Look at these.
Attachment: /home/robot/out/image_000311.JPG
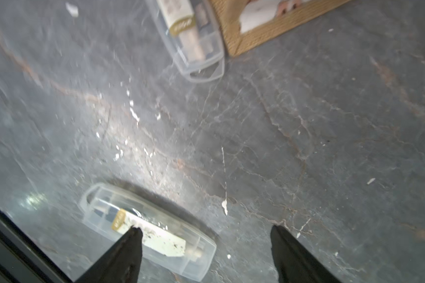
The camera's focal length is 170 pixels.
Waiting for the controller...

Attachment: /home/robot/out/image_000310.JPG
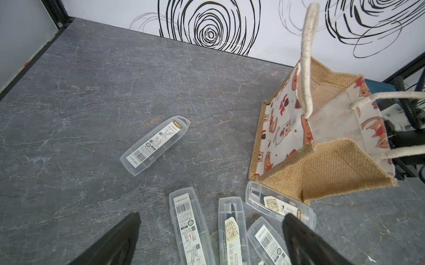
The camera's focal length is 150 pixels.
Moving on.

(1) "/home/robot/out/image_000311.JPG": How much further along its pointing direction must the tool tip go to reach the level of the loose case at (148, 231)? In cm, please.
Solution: 4.2 cm
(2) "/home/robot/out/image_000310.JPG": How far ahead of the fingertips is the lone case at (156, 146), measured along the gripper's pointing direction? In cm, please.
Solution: 16.9 cm
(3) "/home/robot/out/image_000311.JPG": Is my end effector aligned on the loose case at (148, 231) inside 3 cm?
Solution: nope
